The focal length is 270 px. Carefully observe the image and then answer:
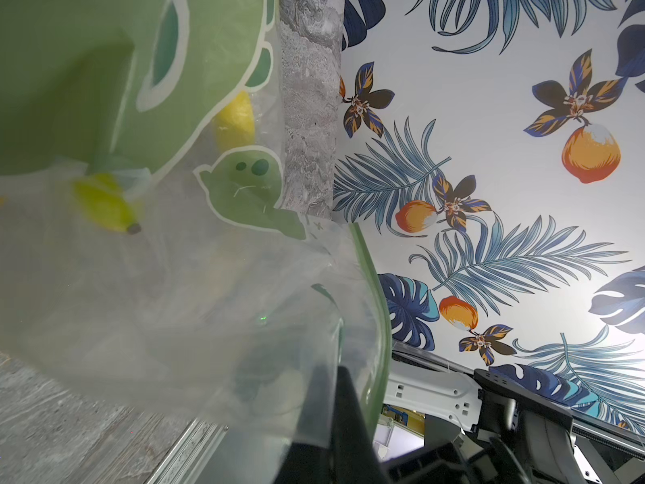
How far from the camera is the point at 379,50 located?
49.7 cm

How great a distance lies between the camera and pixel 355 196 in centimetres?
64.7

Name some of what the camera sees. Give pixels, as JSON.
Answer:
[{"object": "banana", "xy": [107, 201]}, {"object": "green zip", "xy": [380, 297]}]

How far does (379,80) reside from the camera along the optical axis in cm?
51.7

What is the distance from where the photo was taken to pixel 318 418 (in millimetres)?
72

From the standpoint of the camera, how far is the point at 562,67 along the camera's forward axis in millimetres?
396

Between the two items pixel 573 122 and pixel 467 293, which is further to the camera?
pixel 467 293

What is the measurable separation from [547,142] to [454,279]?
313 millimetres

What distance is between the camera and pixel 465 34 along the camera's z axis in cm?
43.1

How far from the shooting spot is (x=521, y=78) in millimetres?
423

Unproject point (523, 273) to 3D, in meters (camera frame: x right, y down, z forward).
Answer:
(0.421, 0.060, 0.551)

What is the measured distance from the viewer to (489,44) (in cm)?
42.3

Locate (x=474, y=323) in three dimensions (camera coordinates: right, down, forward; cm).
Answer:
(37.0, 18.4, 65.1)

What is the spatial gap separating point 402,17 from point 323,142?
0.25m

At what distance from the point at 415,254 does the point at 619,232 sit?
356 mm

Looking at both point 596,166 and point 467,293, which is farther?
point 467,293

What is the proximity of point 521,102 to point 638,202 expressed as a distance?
0.813 feet

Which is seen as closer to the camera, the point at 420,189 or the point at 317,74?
the point at 317,74
